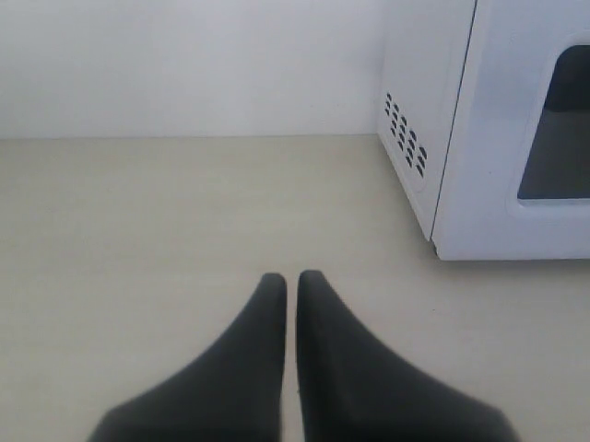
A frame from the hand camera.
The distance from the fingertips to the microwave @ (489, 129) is 0.174 m.
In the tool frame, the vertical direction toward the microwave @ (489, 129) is up.
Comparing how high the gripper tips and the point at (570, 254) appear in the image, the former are lower.
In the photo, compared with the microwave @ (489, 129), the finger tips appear lower.
